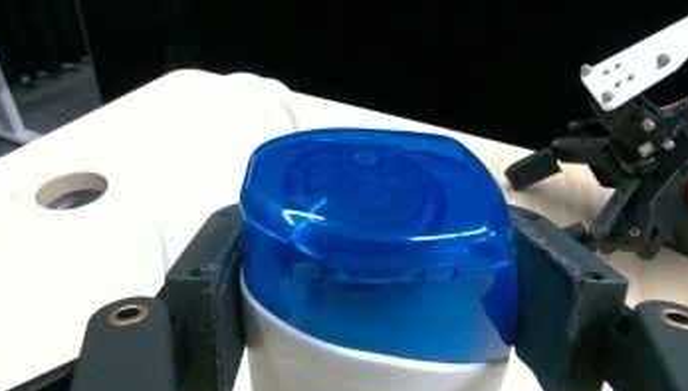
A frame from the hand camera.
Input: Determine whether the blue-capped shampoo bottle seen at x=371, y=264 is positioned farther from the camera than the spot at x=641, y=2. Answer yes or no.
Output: no
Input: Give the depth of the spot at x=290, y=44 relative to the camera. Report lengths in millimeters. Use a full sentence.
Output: The camera sees the spot at x=290, y=44 at a depth of 1156 mm.
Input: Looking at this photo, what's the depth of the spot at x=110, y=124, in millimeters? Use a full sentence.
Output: The spot at x=110, y=124 is at a depth of 400 mm.
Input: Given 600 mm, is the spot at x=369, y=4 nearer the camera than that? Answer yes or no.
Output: no
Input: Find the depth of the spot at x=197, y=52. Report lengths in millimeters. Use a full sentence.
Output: The camera sees the spot at x=197, y=52 at a depth of 1334 mm.
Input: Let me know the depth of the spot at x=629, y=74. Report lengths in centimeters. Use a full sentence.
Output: Measured from the camera, the spot at x=629, y=74 is 26.4 cm away.
